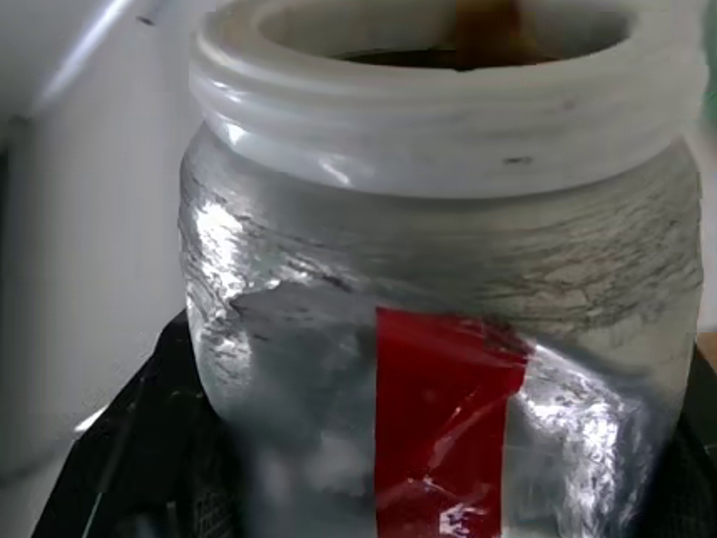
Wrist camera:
Estimate depth: the spot at (592,495).
approximately 2.4 in
Please tell me the depth of the spot at (594,396) as seen from the camera.
approximately 2.2 in
please estimate depth for the spot at (676,512)
approximately 2.5 in
depth from camera for the spot at (254,20)
approximately 2.5 in
Find the distance between the spot at (637,137) and the camera.
approximately 2.1 in
